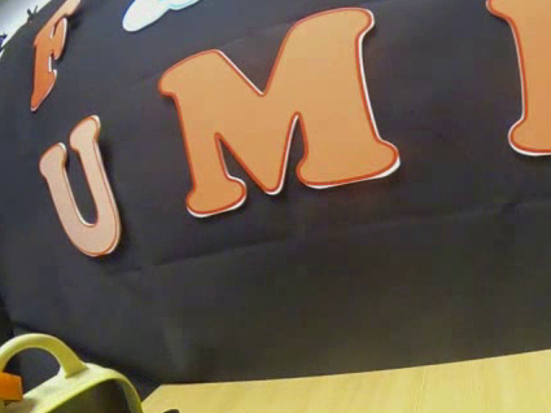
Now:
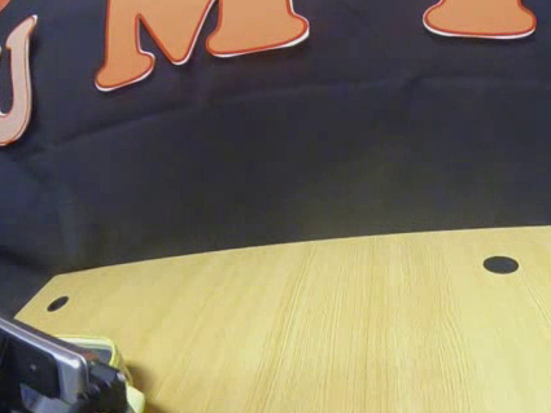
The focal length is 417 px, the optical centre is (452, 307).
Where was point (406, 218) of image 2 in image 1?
[515, 338]
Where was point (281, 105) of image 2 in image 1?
[383, 236]
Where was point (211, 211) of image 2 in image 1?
[322, 337]
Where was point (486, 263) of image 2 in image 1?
out of view
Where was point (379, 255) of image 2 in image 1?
[493, 379]
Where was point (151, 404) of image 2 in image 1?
out of view
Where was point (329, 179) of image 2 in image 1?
[438, 306]
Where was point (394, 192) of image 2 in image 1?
[502, 315]
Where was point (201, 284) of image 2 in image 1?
[318, 409]
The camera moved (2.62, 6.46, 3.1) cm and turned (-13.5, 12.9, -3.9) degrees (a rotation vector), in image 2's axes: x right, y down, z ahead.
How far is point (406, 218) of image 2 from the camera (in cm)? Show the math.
Same point in image 1: (515, 338)
Lens distortion: too large to triangulate
Depth by eye ≈ 68.7 cm
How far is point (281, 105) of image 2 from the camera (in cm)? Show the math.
Same point in image 1: (383, 236)
Lens distortion: too large to triangulate
Depth by eye ≈ 51.2 cm
